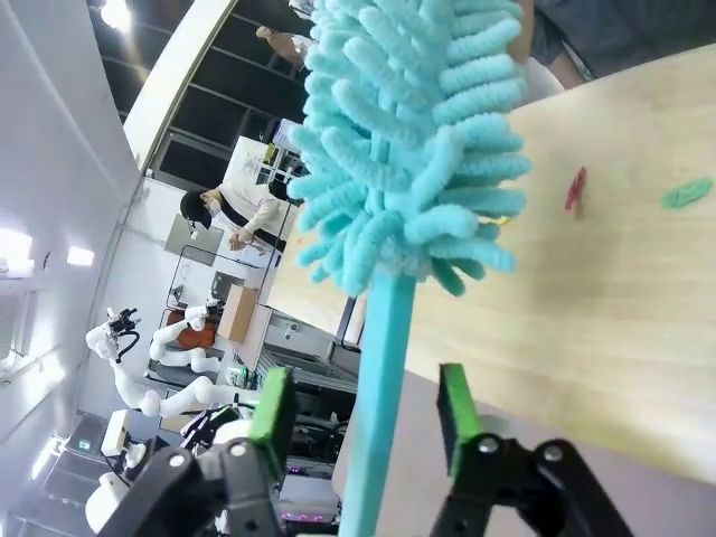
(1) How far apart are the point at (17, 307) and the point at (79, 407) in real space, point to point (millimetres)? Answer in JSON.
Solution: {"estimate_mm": 3513}
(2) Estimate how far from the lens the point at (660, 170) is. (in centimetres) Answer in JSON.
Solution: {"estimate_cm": 14.7}
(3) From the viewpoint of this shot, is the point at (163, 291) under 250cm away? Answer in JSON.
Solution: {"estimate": false}
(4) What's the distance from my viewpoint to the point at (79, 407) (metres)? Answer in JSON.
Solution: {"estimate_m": 4.908}
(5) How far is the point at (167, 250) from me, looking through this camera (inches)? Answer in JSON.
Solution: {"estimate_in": 220.6}
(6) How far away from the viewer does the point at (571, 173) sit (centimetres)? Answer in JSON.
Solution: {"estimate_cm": 20.0}
